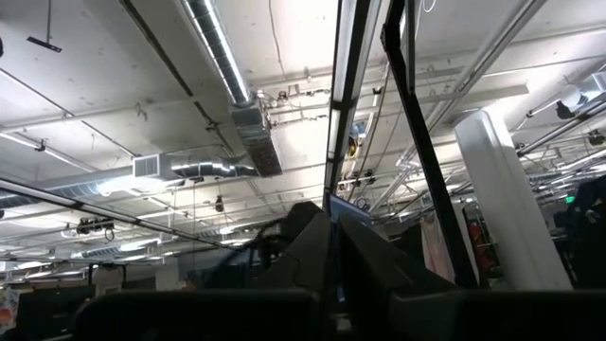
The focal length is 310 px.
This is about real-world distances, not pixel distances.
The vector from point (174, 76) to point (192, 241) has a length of 343 centimetres.
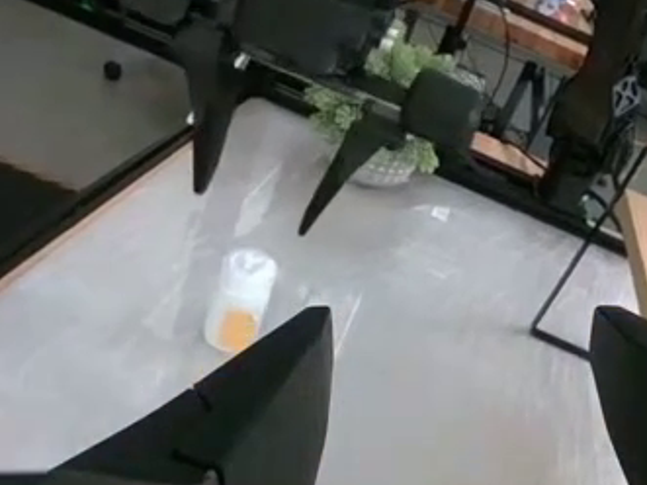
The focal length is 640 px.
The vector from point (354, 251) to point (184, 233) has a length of 14 centimetres.
